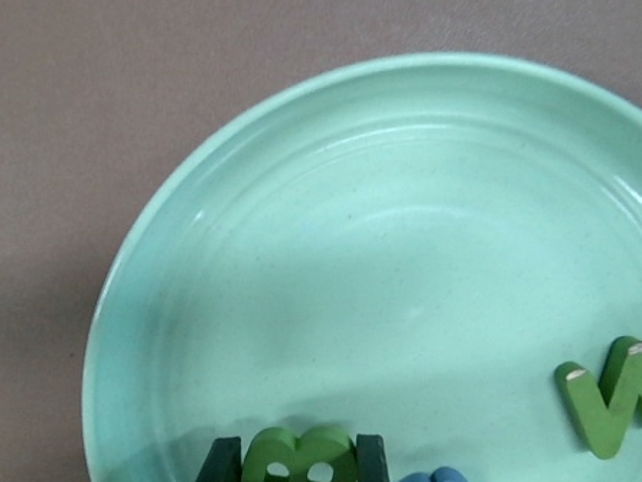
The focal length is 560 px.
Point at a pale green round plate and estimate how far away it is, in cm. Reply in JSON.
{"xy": [380, 257], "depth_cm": 17.1}
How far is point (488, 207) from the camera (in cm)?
16.9
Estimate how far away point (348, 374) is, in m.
0.175
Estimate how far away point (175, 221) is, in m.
0.153
